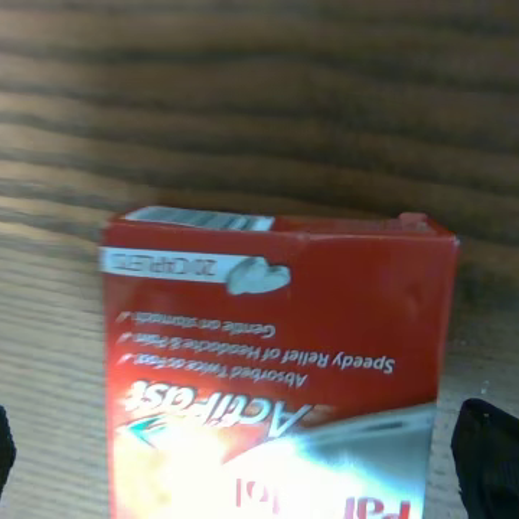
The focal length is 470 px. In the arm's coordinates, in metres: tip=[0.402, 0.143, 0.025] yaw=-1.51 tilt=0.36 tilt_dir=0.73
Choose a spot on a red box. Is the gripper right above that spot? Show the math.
Red box: pixel (277, 315)
Going straight down, the gripper lands at: (217, 423)
Error right in the image ≈ 0.011 m
Error up in the image ≈ 0.023 m
Image right, in the arm's axes = (cos(yaw), sin(yaw)) = (cos(-1.51), sin(-1.51)) = (0.061, -0.998)
Image up, in the arm's axes = (-sin(yaw), cos(yaw)) = (0.998, 0.061)
Move = error right · image right + error up · image up = 0.011 · (0.061, -0.998) + 0.023 · (0.998, 0.061) = (0.024, -0.010) m
Target = tip + move = (0.402, 0.143) + (0.024, -0.010) = (0.426, 0.133) m
Length of the move = √(0.024² + (-0.010)²) = 0.026 m
Lined up (within 0.02 m)? 0.026 ≥ 0.02, so no
